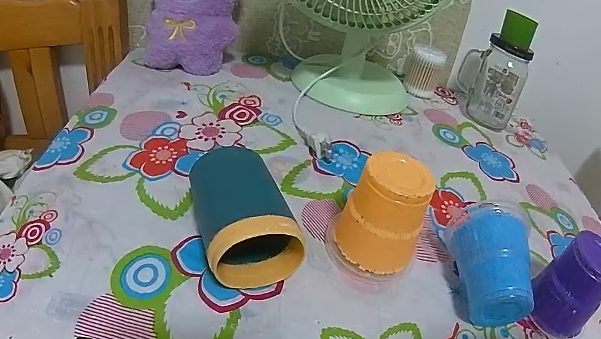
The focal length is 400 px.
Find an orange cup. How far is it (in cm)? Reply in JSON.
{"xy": [382, 213], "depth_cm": 26.1}
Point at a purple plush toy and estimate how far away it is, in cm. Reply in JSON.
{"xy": [196, 1], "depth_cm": 46.5}
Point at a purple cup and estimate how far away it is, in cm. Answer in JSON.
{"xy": [574, 284], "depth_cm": 23.5}
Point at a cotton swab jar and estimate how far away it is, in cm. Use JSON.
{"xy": [427, 72], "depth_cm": 54.0}
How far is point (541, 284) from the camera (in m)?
0.270
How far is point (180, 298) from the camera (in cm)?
26.8
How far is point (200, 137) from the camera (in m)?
0.415
